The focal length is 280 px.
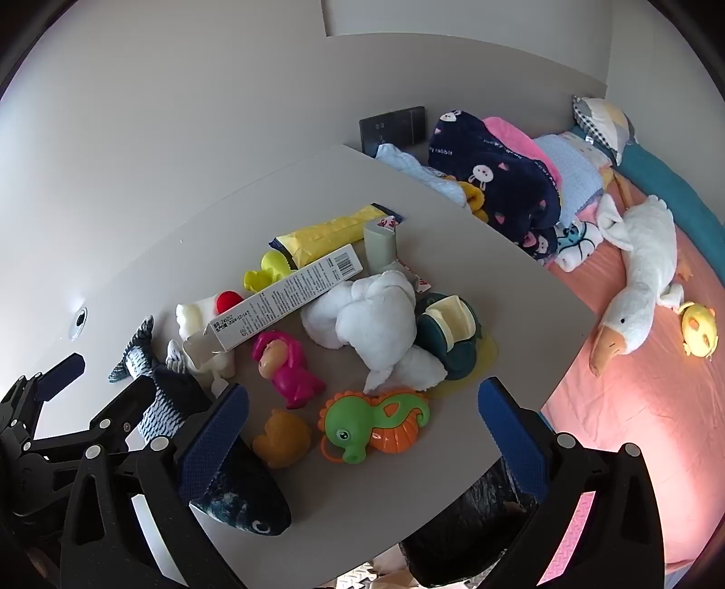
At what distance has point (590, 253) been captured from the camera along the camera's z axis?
575mm

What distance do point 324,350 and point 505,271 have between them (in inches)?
7.90

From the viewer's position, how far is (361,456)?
0.557 feet

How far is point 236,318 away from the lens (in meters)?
0.20

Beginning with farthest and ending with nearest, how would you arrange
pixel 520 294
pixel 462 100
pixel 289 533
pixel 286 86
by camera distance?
pixel 462 100
pixel 286 86
pixel 520 294
pixel 289 533

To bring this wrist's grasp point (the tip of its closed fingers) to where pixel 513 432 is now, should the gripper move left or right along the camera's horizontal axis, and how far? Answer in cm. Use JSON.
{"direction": "right", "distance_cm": 4.8}

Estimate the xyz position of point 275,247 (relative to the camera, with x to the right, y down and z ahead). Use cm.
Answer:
(-8.3, -5.5, 25.5)

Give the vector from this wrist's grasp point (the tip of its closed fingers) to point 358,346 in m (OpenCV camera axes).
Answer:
(-0.004, -0.008, 0.057)

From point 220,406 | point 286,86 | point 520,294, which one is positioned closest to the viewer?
point 220,406

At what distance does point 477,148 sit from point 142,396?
23.30 inches

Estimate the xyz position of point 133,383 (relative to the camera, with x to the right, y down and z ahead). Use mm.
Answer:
(-125, 43, 110)

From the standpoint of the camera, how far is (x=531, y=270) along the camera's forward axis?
262 mm

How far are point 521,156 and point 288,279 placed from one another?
0.50 meters

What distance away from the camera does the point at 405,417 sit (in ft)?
0.58

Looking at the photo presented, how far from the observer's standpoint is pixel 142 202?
0.30 metres

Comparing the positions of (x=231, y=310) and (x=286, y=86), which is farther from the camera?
(x=286, y=86)

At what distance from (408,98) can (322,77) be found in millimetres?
206

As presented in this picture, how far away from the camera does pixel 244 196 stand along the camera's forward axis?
390 mm

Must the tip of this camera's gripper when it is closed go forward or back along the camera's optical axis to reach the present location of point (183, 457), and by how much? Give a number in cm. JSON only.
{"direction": "back", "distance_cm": 7.1}

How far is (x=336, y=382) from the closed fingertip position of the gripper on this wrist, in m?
0.10

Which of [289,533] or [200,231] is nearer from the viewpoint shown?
[289,533]

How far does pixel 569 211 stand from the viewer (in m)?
0.54

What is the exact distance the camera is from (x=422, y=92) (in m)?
0.46

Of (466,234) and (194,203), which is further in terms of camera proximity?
(194,203)

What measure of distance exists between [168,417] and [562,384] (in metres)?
0.86

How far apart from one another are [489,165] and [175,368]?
548mm

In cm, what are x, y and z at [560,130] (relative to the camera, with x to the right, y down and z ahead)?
(103.4, -90.7, 95.4)
